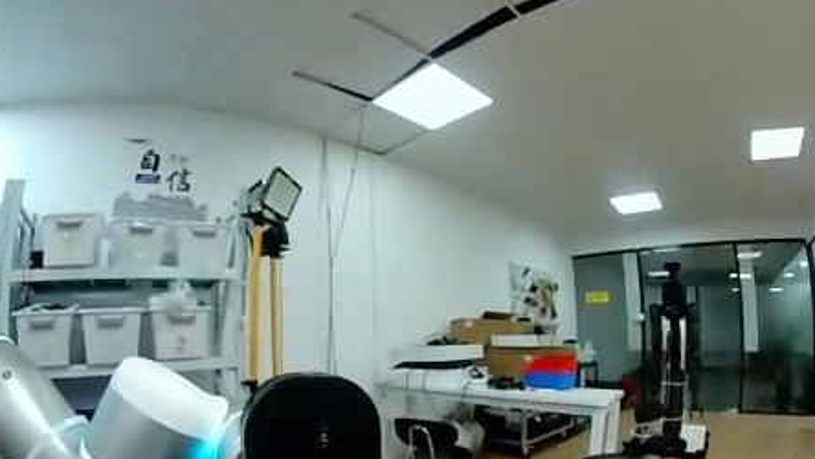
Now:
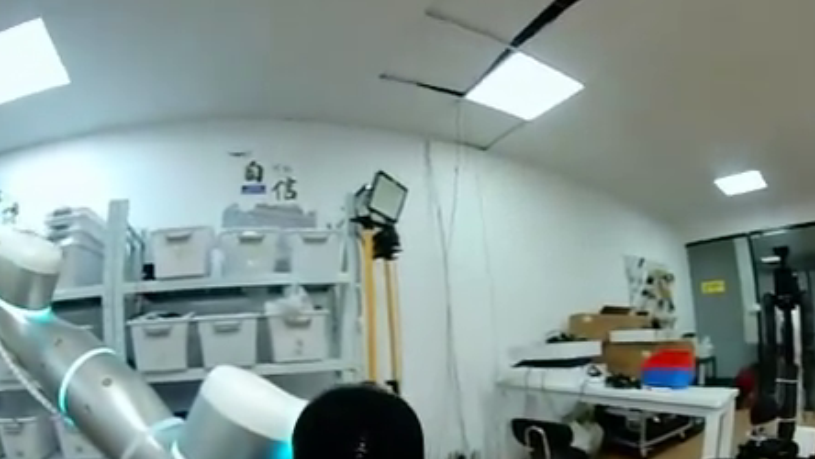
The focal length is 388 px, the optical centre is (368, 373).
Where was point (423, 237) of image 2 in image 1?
[311, 237]
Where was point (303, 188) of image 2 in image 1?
[197, 180]
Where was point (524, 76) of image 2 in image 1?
[435, 86]
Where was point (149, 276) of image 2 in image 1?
[37, 264]
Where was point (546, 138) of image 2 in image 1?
[446, 148]
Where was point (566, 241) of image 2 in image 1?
[452, 248]
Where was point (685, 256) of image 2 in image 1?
[571, 267]
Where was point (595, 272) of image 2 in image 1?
[479, 279]
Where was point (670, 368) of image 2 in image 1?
[553, 371]
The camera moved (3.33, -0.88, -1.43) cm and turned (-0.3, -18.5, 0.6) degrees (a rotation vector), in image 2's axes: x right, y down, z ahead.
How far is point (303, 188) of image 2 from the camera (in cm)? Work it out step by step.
Match in image 1: (197, 180)
Lens distortion: too large to triangulate
Depth ≈ 211.7 cm
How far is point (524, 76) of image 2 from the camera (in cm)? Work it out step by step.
Match in image 1: (435, 86)
Lens distortion: too large to triangulate
Depth ≈ 150.6 cm
